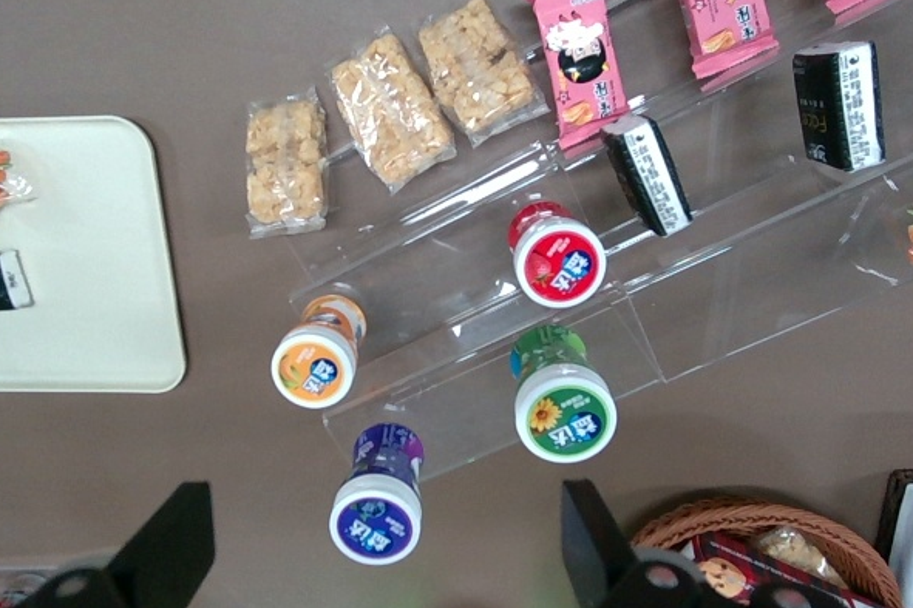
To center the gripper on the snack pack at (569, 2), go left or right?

Right

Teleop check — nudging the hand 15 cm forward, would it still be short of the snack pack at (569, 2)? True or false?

True

